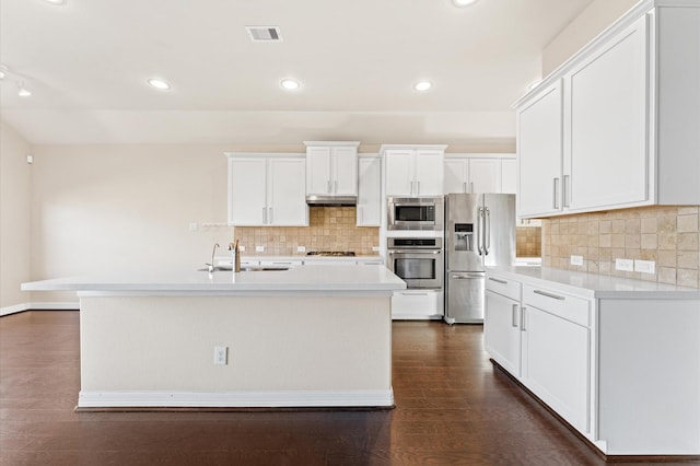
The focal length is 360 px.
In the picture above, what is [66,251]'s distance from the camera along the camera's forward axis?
18.4 feet

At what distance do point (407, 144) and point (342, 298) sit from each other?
319 cm

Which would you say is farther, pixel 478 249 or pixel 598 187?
pixel 478 249

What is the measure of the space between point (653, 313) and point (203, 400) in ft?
8.96

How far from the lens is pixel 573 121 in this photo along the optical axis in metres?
2.47

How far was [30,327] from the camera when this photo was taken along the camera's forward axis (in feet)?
15.0

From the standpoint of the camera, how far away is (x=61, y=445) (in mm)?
2074

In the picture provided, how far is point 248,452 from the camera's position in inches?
79.0

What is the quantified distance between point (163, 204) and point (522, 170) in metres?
5.02

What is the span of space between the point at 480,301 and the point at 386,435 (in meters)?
3.09

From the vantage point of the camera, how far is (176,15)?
3119 mm

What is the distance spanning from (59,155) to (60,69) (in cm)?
216

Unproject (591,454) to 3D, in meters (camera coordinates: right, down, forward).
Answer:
(1.31, 1.21, 1.99)

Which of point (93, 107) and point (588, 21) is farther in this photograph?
point (93, 107)

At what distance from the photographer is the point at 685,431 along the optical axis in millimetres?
1867

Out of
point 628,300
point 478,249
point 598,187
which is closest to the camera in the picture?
point 628,300

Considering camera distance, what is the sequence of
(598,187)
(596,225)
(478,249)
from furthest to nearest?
1. (478,249)
2. (596,225)
3. (598,187)

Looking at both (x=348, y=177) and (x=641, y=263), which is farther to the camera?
(x=348, y=177)

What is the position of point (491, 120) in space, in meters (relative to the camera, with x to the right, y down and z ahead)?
(1.98, -1.57, 5.11)

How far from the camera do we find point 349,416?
7.82 feet

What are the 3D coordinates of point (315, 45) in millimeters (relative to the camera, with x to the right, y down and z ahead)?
(-330, -1798, 3498)

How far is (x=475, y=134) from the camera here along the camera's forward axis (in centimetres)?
532

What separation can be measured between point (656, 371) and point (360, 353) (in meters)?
1.64
